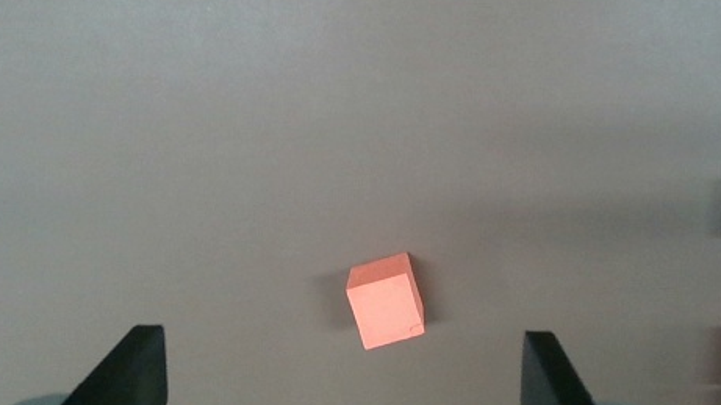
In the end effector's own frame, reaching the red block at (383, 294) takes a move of 10mm right, 122mm down and 388mm forward.
